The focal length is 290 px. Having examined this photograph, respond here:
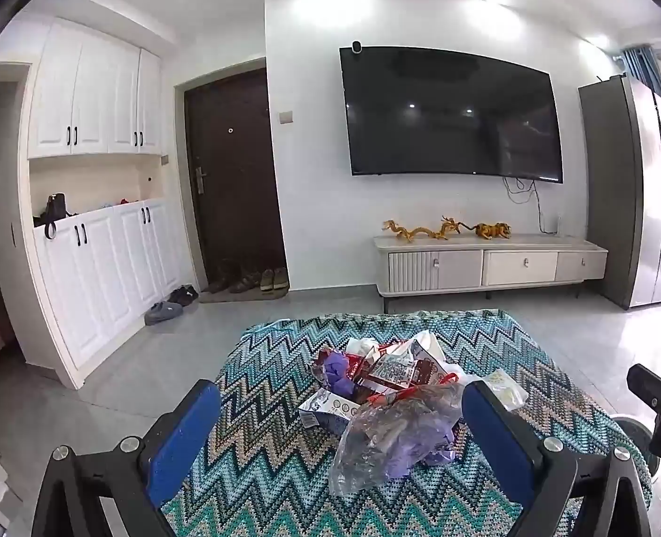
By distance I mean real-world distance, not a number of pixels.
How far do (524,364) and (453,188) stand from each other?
1539mm

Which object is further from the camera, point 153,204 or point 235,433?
point 153,204

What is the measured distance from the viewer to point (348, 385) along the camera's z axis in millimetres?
369

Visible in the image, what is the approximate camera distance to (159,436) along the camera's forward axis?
6.6 centimetres

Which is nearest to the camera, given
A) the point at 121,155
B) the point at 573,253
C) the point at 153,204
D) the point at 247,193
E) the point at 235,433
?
the point at 235,433

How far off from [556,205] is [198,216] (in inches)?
120.07

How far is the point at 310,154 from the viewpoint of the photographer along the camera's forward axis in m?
1.728

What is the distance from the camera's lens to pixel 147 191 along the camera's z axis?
2213mm

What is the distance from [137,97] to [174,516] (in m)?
2.646

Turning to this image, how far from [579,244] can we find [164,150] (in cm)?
343.2

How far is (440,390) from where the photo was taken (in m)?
0.276

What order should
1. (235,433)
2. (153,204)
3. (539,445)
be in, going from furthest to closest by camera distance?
(153,204), (235,433), (539,445)

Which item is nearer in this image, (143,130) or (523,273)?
(523,273)

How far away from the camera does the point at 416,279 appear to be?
1.597 metres

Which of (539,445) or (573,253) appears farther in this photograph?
(573,253)

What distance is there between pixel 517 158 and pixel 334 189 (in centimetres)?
126.7

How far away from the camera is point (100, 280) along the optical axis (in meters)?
1.433

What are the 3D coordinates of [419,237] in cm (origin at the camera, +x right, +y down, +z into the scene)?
(53.2, -19.3, 169.3)

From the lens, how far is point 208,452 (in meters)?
0.292

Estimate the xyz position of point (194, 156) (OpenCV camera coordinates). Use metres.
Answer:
(-1.264, -1.072, 2.366)

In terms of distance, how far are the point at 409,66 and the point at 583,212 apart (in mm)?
1732

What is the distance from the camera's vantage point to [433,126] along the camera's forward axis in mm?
1557

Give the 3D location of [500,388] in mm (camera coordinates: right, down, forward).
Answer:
(231, 157, 318)
